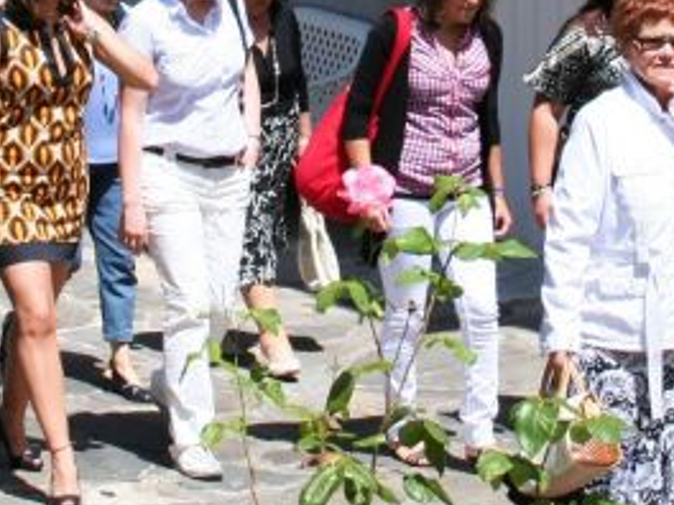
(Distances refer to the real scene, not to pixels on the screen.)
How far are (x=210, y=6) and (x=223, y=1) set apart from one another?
0.10 meters

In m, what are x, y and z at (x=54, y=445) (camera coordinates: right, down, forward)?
(-0.83, 0.57, 8.94)

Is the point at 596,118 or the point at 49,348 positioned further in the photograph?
the point at 49,348

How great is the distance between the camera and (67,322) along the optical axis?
1169 centimetres

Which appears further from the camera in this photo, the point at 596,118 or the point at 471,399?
the point at 471,399

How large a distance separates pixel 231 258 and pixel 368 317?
3.93 meters

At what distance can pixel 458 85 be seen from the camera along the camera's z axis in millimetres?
9162

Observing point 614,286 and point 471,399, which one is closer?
point 614,286

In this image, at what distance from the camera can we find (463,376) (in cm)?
1049

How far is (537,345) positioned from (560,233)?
3.68 meters

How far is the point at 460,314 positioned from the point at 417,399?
1.25m

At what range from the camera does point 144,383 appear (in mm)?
10585

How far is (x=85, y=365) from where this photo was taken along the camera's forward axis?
35.9 ft

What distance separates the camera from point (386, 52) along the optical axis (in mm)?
9165

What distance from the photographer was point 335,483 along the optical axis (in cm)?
546

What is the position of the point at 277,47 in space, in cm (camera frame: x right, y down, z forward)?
(-21, -71, 1044)

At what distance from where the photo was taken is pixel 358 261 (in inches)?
501

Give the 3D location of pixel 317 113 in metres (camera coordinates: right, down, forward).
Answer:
(-0.09, -0.66, 14.31)

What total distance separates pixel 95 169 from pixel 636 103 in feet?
10.6

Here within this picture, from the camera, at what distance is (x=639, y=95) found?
24.7 feet

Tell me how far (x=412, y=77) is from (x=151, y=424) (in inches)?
66.4
